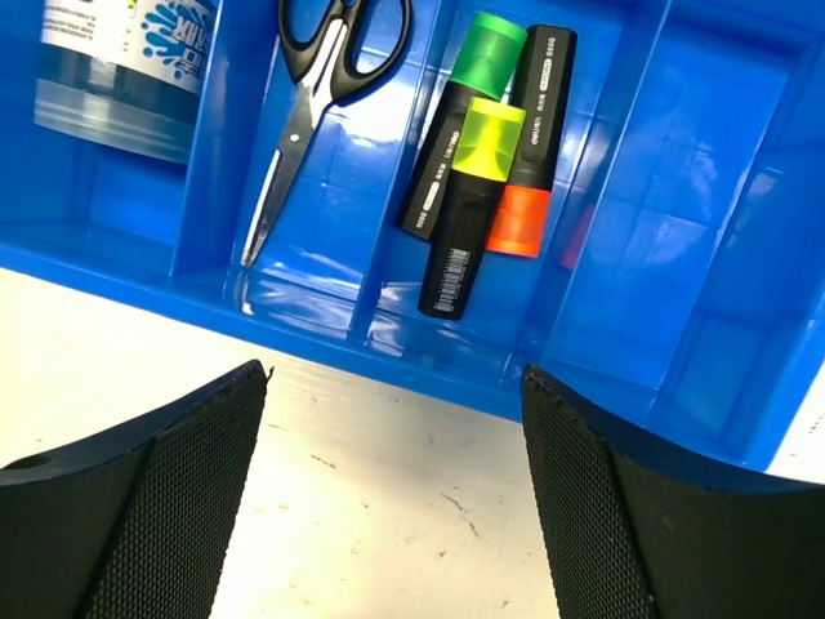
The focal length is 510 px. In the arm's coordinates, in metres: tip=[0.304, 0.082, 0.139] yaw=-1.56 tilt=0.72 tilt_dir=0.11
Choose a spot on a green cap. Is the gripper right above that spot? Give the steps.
Green cap: at (487, 57)
Where the gripper would land: (418, 311)
Error right in the picture ≈ 0.030 m
Error up in the picture ≈ 0.120 m
Picture right, in the arm's axes = (cos(yaw), sin(yaw)) = (cos(-1.56), sin(-1.56)) = (0.011, -1.000)
Picture up, in the arm's axes = (-sin(yaw), cos(yaw)) = (1.000, 0.011)
Move = error right × picture right + error up × picture up = 0.030 × (0.011, -1.000) + 0.120 × (1.000, 0.011) = (0.120, -0.029) m
New position = tip + move = (0.304, 0.082) + (0.120, -0.029) = (0.424, 0.053) m
Length of the move = √(0.120² + (-0.029)²) = 0.123 m
Lined up (within 0.02 m)? 0.123 ≥ 0.02, so no
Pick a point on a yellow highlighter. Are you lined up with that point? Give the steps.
Yellow highlighter: at (491, 132)
Where the gripper would land: (418, 311)
Error right in the picture ≈ 0.033 m
Error up in the picture ≈ 0.086 m
Picture right, in the arm's axes = (cos(yaw), sin(yaw)) = (cos(-1.56), sin(-1.56)) = (0.011, -1.000)
Picture up, in the arm's axes = (-sin(yaw), cos(yaw)) = (1.000, 0.011)
Move = error right × picture right + error up × picture up = 0.033 × (0.011, -1.000) + 0.086 × (1.000, 0.011) = (0.086, -0.032) m
New position = tip + move = (0.304, 0.082) + (0.086, -0.032) = (0.390, 0.050) m
Length of the move = √(0.086² + (-0.032)²) = 0.092 m
Lined up (within 0.02 m)? 0.092 ≥ 0.02, so no
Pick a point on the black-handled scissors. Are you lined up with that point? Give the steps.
Black-handled scissors: at (325, 74)
Where the gripper would land: (418, 311)
Error right in the picture ≈ -0.047 m
Error up in the picture ≈ 0.117 m
Picture right, in the arm's axes = (cos(yaw), sin(yaw)) = (cos(-1.56), sin(-1.56)) = (0.011, -1.000)
Picture up, in the arm's axes = (-sin(yaw), cos(yaw)) = (1.000, 0.011)
Move = error right × picture right + error up × picture up = -0.047 × (0.011, -1.000) + 0.117 × (1.000, 0.011) = (0.116, 0.048) m
New position = tip + move = (0.304, 0.082) + (0.116, 0.048) = (0.420, 0.130) m
Length of the move = √(0.116² + 0.048²) = 0.126 m
Lined up (within 0.02 m)? 0.126 ≥ 0.02, so no
